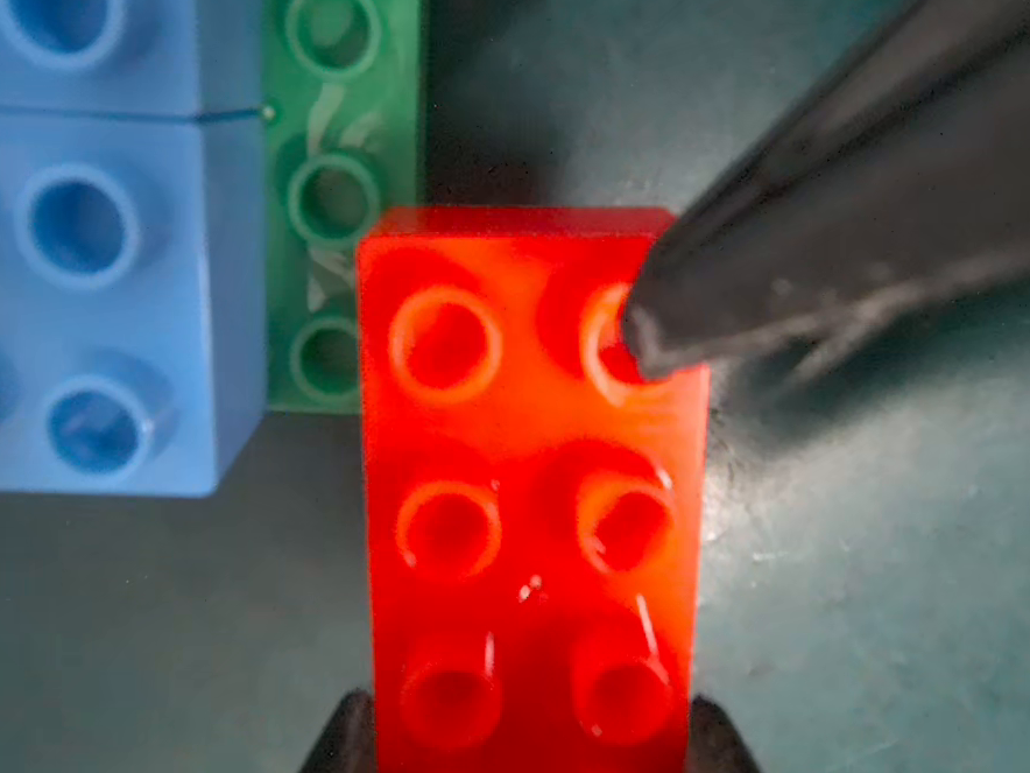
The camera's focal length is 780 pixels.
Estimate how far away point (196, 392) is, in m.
0.074
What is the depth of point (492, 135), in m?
0.103
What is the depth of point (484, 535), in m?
0.077
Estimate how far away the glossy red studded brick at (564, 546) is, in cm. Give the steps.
Physical size ≈ 3.4 cm
Opposite edges: (370, 553), (698, 542)
Apparent size = √((698 - 370)² + (553 - 542)²) = 328 px
Distance = focal length × physical size / apparent size = 780 × 3.4 / 328 = 8.1 cm
